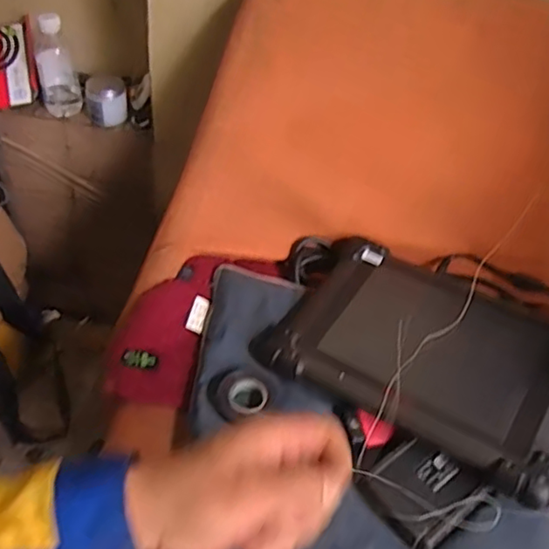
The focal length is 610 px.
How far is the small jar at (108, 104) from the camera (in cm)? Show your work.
Edges: (106, 74), (106, 128)
Physical span ≈ 8.4 cm
Span in pixels = 128 − 74 = 54 px
Depth = focal length × physical span / span in pixels = 610 × 8.4 / 54 = 94.9 cm
